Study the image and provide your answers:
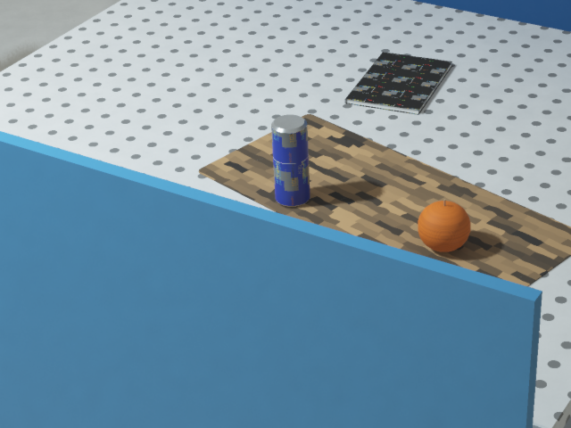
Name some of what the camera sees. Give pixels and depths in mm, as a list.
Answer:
- can [291, 160]: 1973 mm

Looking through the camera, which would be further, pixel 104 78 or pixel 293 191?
pixel 104 78

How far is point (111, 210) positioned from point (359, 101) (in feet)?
2.468

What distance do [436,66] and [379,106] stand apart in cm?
17.1

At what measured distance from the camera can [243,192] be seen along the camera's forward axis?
2064mm

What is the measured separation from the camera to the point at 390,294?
1.458 m

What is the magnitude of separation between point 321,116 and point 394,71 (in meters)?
0.191

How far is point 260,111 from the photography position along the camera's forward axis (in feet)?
7.510

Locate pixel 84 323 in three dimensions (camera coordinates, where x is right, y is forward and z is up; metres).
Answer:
(-0.266, 1.780, -0.145)

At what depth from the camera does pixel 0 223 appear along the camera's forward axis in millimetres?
1772

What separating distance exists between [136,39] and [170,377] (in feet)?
3.249

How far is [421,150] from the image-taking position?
2.153 metres

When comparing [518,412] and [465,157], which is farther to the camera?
[465,157]

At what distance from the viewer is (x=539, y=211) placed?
1984 mm

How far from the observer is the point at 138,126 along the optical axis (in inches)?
89.08

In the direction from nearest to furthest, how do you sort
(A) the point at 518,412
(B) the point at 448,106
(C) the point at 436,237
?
1. (A) the point at 518,412
2. (C) the point at 436,237
3. (B) the point at 448,106

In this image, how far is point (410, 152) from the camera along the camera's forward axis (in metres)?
2.149

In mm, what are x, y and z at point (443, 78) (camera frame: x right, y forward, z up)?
(278, 2360, 237)
